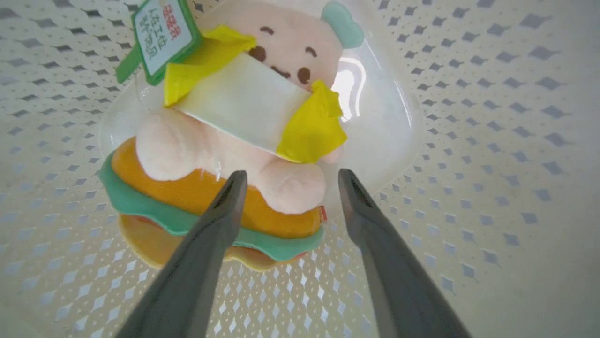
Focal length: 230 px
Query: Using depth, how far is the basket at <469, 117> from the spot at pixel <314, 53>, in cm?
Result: Roughly 9.4 centimetres
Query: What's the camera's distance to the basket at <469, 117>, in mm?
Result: Roughly 125 millimetres
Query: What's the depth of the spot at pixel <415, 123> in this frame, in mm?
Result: Roughly 172 millimetres
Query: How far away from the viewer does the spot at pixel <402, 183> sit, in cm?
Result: Roughly 18.0 centimetres
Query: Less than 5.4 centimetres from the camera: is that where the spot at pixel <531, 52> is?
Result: Nope
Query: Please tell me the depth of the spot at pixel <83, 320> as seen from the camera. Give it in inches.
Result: Roughly 5.4 inches
